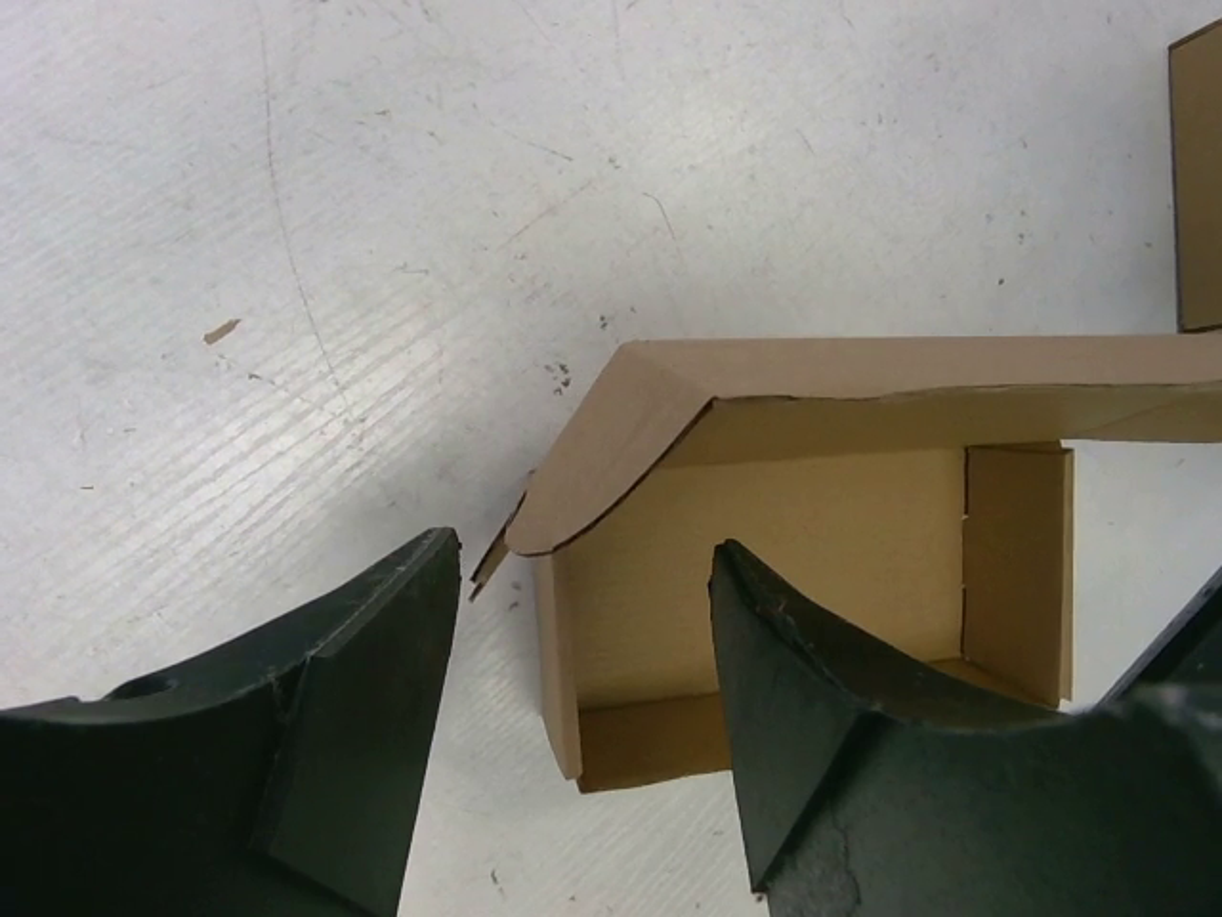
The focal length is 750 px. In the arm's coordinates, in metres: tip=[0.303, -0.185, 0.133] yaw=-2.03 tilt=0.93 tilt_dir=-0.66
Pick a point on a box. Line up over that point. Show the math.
Box: at (892, 472)
Spot straight below the gripper: (505, 520)
Offset right in the image ≈ 0.156 m
Offset up in the image ≈ 0.019 m
Image right, in the arm's axes = (cos(yaw), sin(yaw)) = (cos(-2.03), sin(-2.03)) = (-0.443, -0.896)
Image up, in the arm's axes = (-sin(yaw), cos(yaw)) = (0.896, -0.443)
Move = offset right × image right + offset up × image up = 0.156 × (-0.443, -0.896) + 0.019 × (0.896, -0.443) = (-0.052, -0.148) m
New position = tip + move = (0.303, -0.185) + (-0.052, -0.148) = (0.251, -0.333) m
Length of the move = √((-0.052)² + (-0.148)²) = 0.157 m
Lined up already (within 0.02 m)? 0.157 ≥ 0.02, so no
